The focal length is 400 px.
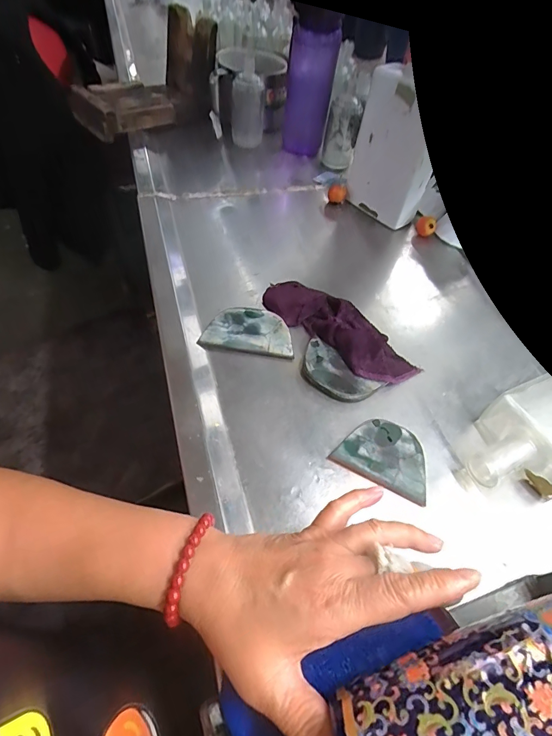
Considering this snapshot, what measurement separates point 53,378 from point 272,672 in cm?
102.9

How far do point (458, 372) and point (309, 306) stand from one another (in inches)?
6.99

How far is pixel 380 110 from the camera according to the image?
516 mm

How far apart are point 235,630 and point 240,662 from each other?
0.014 m

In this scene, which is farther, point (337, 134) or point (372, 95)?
point (337, 134)

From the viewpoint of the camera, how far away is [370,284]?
513 mm

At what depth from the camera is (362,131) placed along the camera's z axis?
55.4 cm

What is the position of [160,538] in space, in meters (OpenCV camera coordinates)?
(-0.069, 0.102, 0.236)

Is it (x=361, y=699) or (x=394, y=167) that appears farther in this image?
(x=394, y=167)

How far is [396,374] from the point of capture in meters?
0.408

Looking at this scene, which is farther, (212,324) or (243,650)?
(212,324)

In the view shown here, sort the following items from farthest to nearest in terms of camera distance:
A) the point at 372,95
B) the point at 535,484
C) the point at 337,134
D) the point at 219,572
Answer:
the point at 337,134
the point at 372,95
the point at 535,484
the point at 219,572

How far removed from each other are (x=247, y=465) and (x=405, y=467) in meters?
0.136

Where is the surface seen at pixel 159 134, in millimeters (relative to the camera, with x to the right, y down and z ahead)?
(-216, -434, 735)

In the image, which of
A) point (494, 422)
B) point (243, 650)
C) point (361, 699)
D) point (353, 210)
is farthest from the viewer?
point (353, 210)

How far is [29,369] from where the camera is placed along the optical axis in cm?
107.7

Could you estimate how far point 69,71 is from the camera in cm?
123.3

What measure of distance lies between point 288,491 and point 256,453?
42 millimetres

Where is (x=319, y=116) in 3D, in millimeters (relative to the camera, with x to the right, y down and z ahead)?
(76, -437, 688)

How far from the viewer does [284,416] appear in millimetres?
371

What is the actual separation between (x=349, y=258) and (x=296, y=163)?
0.916 ft

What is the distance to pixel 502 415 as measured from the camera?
37.4 centimetres

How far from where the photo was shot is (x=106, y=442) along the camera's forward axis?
1007 millimetres
